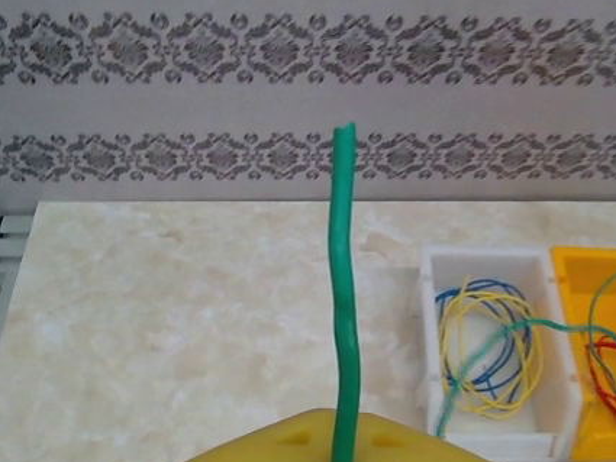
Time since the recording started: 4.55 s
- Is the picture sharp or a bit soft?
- A bit soft
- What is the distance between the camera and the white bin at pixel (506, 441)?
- About 455 millimetres.
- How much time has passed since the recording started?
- 4.55 s
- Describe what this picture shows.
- A green cable or tube rises in front of a yellow gripper over a pale marbled surface, with a white bin and an orange bin of thin cables on the right and a patterned wall or cloth behind.
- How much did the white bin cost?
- The photo can't show what the bin cost.
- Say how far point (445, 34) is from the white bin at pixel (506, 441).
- About 333 millimetres.
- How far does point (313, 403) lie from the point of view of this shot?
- About 515 millimetres.
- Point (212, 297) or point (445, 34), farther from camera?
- Point (212, 297).
